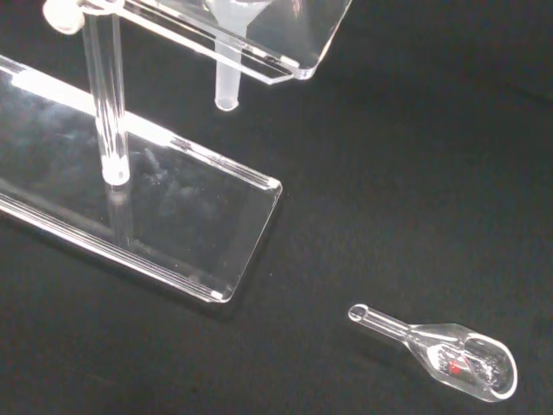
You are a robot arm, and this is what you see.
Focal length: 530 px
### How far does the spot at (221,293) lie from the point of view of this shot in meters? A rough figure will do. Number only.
0.32

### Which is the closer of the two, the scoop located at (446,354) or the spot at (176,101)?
scoop located at (446,354)

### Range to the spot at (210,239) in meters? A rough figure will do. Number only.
0.33

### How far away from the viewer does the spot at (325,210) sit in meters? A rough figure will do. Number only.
0.36

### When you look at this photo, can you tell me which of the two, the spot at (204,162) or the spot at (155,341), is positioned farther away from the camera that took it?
spot at (204,162)

